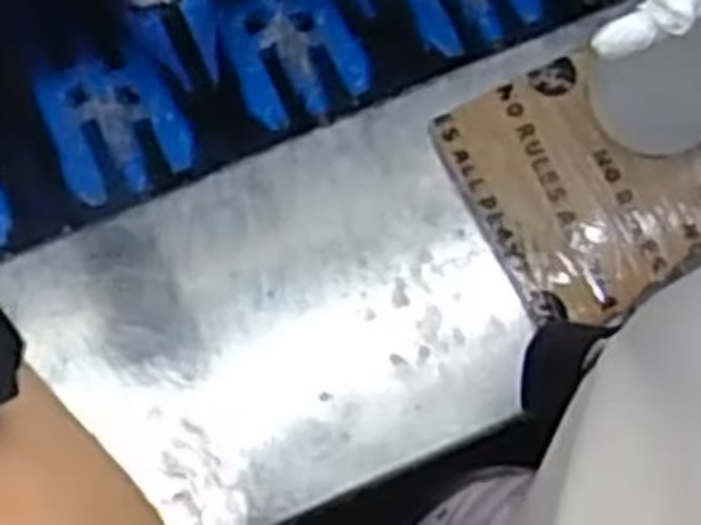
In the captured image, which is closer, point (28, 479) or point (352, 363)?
point (28, 479)

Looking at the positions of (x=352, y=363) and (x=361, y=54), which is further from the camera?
(x=361, y=54)

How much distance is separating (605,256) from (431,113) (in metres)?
0.161

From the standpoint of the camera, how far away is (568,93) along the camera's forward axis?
33.96 inches

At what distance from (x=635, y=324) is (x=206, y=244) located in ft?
1.230

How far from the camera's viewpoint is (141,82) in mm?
922

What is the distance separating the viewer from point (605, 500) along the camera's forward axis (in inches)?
15.91

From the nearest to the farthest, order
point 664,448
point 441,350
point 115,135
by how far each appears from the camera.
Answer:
point 664,448 → point 441,350 → point 115,135

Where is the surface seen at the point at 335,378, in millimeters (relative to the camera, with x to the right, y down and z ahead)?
(-10, 78, 815)

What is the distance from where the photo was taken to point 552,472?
0.587 metres

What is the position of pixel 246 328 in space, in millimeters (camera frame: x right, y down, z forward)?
(-72, 45, 832)

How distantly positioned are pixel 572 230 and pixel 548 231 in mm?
17

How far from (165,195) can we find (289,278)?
0.353 ft

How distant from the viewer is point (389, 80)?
3.092ft

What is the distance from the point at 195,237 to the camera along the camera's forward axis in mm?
847

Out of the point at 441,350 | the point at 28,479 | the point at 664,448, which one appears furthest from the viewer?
the point at 441,350

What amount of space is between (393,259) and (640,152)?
0.191 metres

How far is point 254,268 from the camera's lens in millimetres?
843

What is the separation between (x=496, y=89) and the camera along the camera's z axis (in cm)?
86.5

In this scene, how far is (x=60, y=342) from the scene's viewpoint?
0.821 m

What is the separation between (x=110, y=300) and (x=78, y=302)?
2.1cm

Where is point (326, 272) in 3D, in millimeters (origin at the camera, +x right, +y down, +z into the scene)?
(-17, 7, 847)
